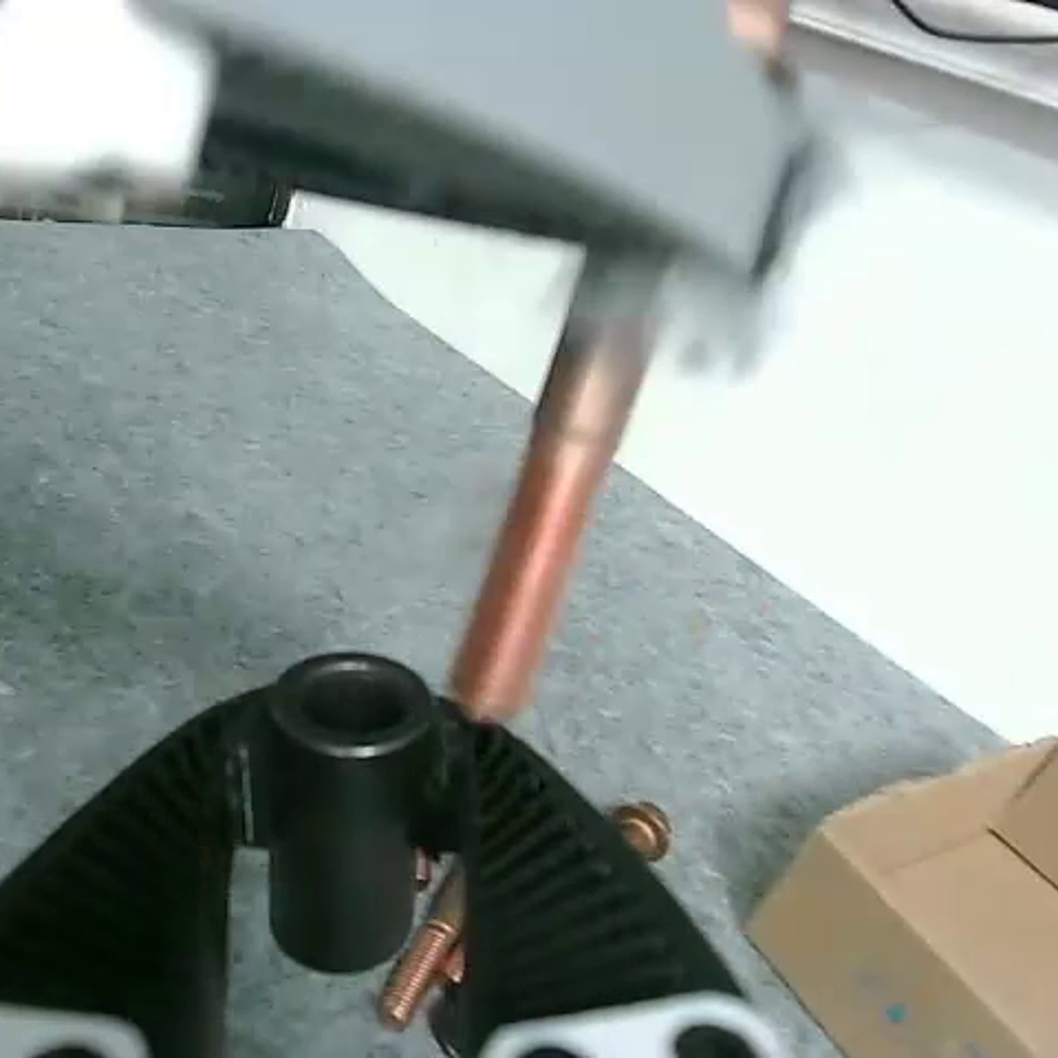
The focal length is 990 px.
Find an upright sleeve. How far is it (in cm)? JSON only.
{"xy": [342, 818], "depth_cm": 11.2}
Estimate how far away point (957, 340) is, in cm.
43.9
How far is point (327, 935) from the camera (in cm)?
12.2
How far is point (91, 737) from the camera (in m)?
0.299
